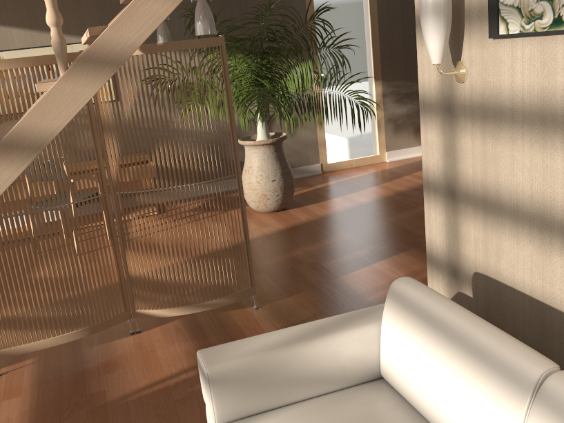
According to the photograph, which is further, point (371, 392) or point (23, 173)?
point (23, 173)

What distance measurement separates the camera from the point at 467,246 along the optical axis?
2419mm

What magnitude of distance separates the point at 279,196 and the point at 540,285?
3859mm

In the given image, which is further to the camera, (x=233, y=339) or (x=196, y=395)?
(x=233, y=339)

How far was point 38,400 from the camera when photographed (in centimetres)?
301

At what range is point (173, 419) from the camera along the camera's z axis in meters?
2.74

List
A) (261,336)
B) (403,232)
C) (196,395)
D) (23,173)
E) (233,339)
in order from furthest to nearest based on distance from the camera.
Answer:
(403,232) > (233,339) > (23,173) > (196,395) > (261,336)

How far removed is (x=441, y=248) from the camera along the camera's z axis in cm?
260

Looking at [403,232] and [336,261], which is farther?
[403,232]

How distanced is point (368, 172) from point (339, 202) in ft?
4.35

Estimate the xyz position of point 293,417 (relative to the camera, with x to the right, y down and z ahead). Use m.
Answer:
(0.04, 0.67, 1.99)

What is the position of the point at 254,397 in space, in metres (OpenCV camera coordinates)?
(-0.09, 0.62, 2.04)

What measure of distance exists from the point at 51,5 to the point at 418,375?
1.69 metres

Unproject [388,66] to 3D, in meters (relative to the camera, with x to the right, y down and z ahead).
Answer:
(1.29, -1.76, 7.45)

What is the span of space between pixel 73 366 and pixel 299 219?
2.74 meters

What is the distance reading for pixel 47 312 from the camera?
3.32m

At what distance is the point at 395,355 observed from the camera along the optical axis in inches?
80.9

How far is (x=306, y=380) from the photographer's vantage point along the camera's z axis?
6.86ft

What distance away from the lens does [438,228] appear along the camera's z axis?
8.51 feet

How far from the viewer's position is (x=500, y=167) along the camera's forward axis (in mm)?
2135

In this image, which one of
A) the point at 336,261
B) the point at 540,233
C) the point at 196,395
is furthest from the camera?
the point at 336,261

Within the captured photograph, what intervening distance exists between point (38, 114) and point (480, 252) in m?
1.68

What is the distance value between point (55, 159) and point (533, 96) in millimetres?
2353
